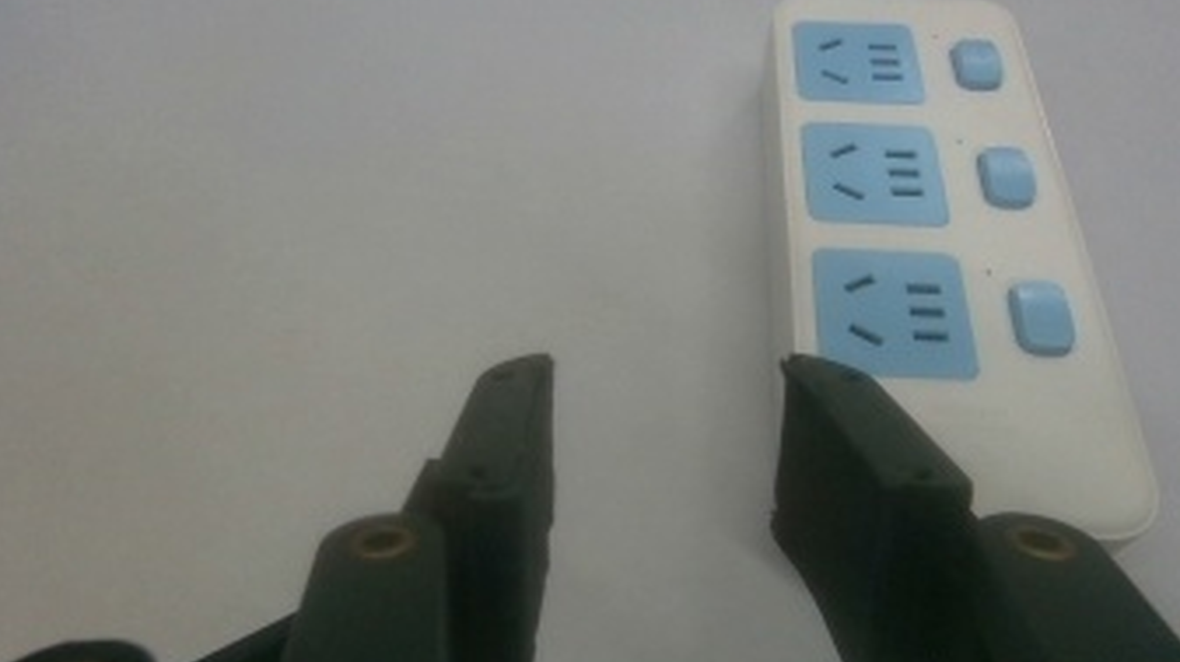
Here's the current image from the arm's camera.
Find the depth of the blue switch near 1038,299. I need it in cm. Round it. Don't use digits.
Seventeen centimetres.
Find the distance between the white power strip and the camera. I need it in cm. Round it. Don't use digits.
Seventeen centimetres.
